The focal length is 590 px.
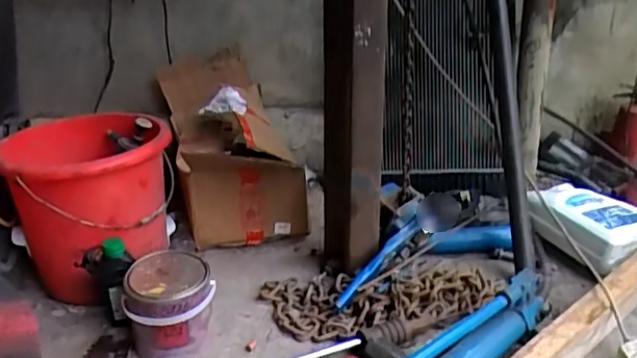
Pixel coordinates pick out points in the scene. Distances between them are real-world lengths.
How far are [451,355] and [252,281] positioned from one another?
1.642ft

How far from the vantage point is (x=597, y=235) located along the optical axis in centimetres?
127.8

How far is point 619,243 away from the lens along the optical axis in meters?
1.26

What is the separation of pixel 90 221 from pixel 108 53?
0.74 meters

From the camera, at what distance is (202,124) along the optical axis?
1.69 meters

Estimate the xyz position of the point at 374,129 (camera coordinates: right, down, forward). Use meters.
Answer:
(0.102, -0.092, 1.099)

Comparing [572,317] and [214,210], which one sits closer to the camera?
[572,317]

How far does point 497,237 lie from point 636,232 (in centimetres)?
27.5

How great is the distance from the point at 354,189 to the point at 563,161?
879mm

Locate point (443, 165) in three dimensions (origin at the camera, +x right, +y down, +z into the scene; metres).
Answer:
(0.340, -0.035, 1.634)

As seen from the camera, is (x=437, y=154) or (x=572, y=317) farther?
(x=437, y=154)

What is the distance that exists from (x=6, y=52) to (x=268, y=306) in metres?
0.86

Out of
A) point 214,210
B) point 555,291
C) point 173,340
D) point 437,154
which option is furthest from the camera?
point 437,154

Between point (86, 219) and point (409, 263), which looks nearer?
point (86, 219)

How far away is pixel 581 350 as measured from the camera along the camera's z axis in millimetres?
1044

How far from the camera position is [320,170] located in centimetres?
181.8

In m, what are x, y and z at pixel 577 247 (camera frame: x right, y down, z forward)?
(0.565, 0.150, 1.335)

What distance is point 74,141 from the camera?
4.362 feet

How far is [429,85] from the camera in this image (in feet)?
5.07

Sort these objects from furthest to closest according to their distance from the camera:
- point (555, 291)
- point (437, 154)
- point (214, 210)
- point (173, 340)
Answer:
point (437, 154) > point (214, 210) > point (555, 291) > point (173, 340)

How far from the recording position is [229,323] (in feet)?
3.96

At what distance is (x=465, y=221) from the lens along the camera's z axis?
4.579 feet

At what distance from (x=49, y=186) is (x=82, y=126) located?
329 millimetres
